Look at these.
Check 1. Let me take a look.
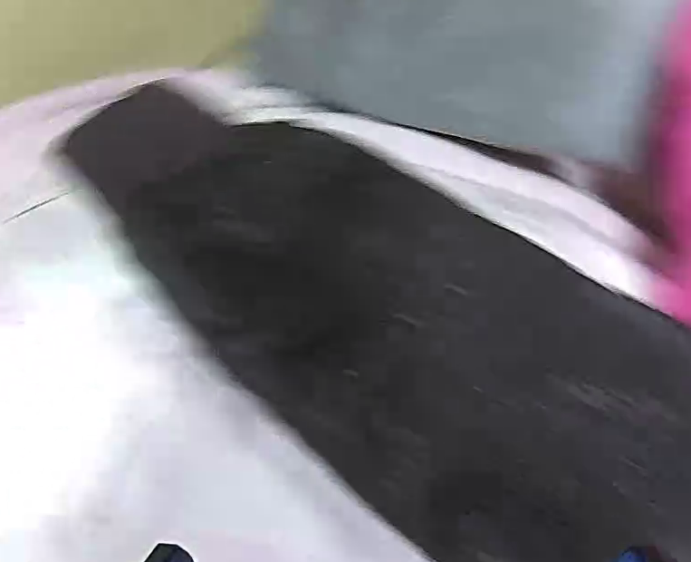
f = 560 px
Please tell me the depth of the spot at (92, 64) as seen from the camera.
approximately 298 millimeters
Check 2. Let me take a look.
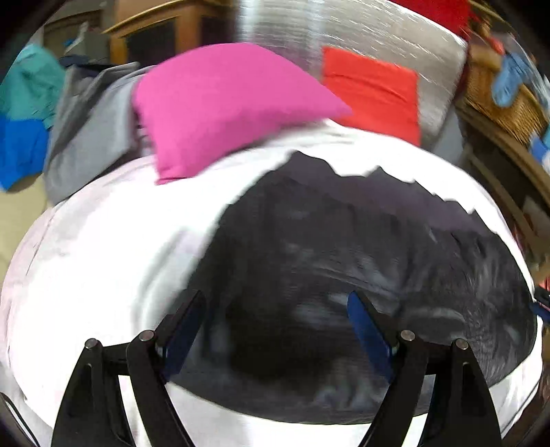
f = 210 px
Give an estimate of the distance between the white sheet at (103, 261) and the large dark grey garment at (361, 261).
approximately 302 millimeters
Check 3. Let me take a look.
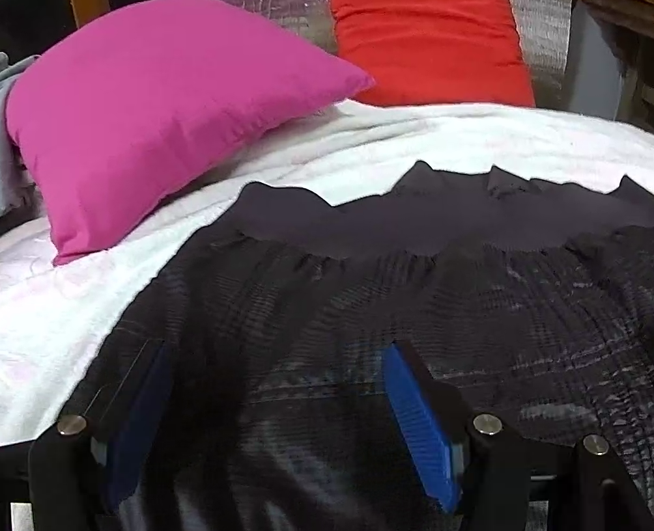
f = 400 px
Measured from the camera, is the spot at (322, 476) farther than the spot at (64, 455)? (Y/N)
Y
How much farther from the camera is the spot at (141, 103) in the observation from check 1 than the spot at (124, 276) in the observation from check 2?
95 millimeters
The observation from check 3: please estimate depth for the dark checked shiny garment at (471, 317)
approximately 198 millimeters
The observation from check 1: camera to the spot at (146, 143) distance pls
approximately 271 millimeters
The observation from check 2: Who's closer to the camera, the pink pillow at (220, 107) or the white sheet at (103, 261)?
the white sheet
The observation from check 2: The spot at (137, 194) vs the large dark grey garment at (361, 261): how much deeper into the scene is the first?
approximately 114 millimeters
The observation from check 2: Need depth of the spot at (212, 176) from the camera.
approximately 320 millimeters
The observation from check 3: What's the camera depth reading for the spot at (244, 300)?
approximately 232 millimeters
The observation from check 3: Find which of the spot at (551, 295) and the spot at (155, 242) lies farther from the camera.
the spot at (155, 242)
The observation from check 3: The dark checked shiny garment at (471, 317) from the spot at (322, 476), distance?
approximately 108 millimeters
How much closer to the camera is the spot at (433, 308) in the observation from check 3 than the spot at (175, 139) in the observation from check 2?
71 millimeters
